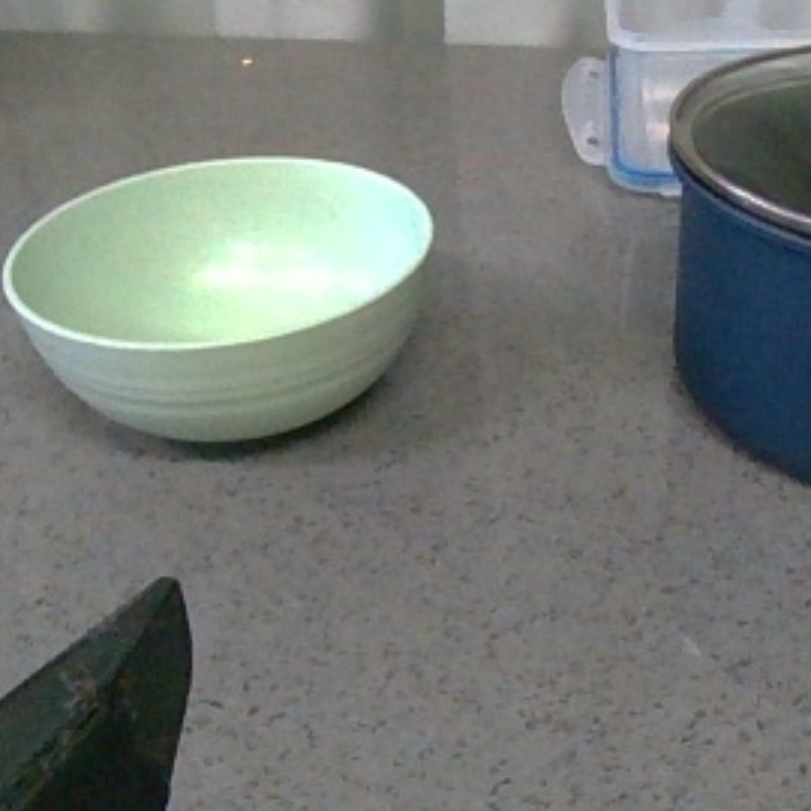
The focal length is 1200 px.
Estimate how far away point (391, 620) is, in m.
0.312
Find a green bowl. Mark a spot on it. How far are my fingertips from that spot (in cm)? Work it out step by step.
Where the fingertips would meet: pixel (653, 613), depth ≈ 10.0 cm
Green bowl: pixel (214, 298), depth ≈ 42.7 cm
Forward = object depth − fingertip depth = 42.7 − 10.0 = 32.7 cm
Right of the fingertips ≈ -13.1 cm
Down from the fingertips ≈ -3.9 cm
Total distance = √(forward² + right² + down²) = √(32.7² + (-13.1)² + (-3.9)²) = 35.4 cm
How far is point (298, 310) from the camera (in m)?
0.431
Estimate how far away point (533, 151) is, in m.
0.593
